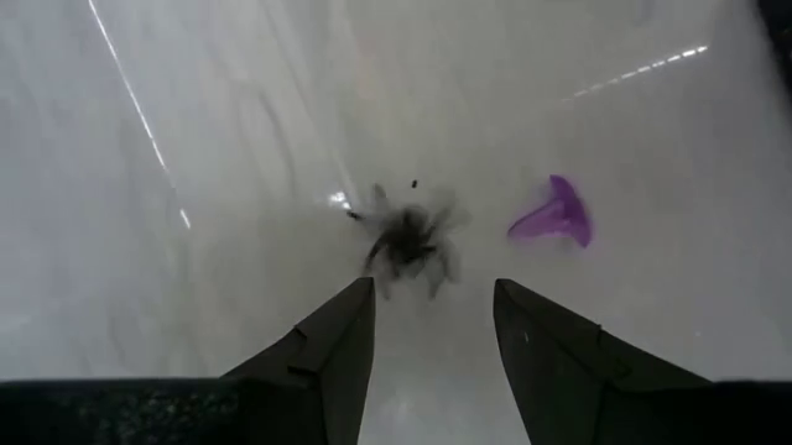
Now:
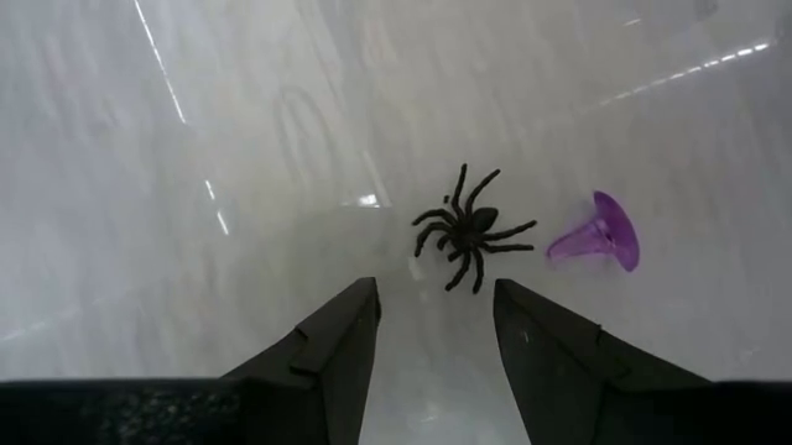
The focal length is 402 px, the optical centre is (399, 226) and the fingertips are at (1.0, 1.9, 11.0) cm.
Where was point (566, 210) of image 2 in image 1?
[525, 195]
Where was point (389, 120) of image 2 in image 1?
[355, 120]
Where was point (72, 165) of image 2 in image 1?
[42, 159]
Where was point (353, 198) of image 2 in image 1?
[323, 195]
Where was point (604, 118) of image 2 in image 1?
[558, 115]
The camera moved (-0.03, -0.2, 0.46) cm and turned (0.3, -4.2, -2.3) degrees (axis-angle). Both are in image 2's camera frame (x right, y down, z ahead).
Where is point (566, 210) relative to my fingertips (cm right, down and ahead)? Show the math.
Same point in image 1: (525, 195)
Lens distortion: small
Corrected for the turn = (525, 195) rotated by (-0.3, 4.2, 2.3) degrees = (559, 202)
Parallax in y = 202 - 210 = -8 px, too small to triangulate
Depth ~ 11.3 cm
Right of the camera = (x - centre x) * depth / focal length = (566 - 399) * 11.3 / 402 = 4.7 cm
Down from the camera = (y - centre y) * depth / focal length = (210 - 226) * 11.3 / 402 = -0.4 cm
From the fingertips = (right, down, depth) - fingertips = (4.7, -0.4, 11.3) - (1.0, 1.9, 11.0) = (3.7, -2.3, 0.3) cm
Would closing now pinch that exact spot? no
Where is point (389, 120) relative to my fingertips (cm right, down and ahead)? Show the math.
Same point in image 1: (355, 120)
Lens distortion: small
Corrected for the turn = (355, 120) rotated by (-0.3, 4.2, 2.3) degrees = (389, 122)
Parallax in y = 122 - 120 = 2 px, too small to triangulate
Depth ~ 10.8 cm
Right of the camera = (x - centre x) * depth / focal length = (389 - 399) * 10.8 / 402 = -0.3 cm
Down from the camera = (y - centre y) * depth / focal length = (120 - 226) * 10.8 / 402 = -2.8 cm
From the fingertips = (right, down, depth) - fingertips = (-0.3, -2.8, 10.8) - (1.0, 1.9, 11.0) = (-1.3, -4.7, -0.2) cm
Would closing now pinch that exact spot? no
